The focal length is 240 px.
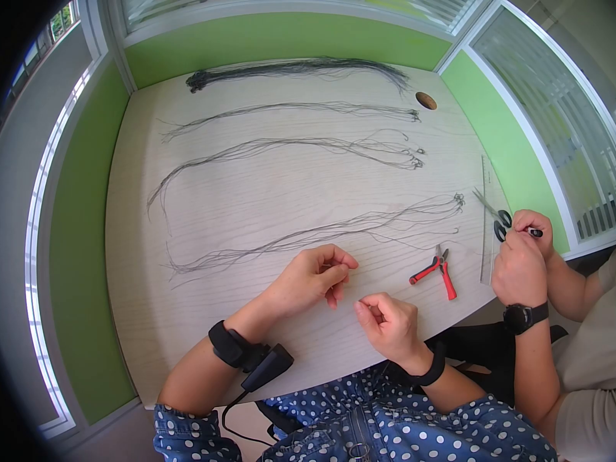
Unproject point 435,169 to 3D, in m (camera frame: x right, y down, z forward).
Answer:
(0.237, -0.118, 0.389)

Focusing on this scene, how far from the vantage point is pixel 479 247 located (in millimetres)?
360

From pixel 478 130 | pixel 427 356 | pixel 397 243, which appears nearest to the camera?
pixel 427 356

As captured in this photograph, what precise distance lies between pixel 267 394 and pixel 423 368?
0.212 meters

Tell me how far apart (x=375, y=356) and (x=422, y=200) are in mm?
263

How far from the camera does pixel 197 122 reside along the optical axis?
34.5 centimetres

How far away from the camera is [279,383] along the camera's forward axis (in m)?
0.267

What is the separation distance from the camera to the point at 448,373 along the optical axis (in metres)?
0.249

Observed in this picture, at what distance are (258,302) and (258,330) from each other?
31mm

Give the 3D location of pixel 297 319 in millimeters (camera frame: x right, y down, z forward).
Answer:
(-16, 115, 297)

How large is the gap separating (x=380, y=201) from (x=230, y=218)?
22.4cm

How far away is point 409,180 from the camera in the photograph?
1.226 feet

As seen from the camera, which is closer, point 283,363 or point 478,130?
point 283,363

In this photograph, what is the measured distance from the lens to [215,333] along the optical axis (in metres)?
0.224

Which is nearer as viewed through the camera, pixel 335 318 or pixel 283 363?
pixel 283 363

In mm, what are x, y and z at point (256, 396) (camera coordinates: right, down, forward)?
(-78, 218, 255)

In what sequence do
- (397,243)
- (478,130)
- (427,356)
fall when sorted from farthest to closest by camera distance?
(478,130) → (397,243) → (427,356)

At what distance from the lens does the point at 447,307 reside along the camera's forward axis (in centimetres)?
32.1

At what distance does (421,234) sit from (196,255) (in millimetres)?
341

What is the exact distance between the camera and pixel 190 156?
1.080 feet

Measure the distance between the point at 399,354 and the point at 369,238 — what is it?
17.0cm

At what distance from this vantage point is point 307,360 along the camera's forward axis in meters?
0.282
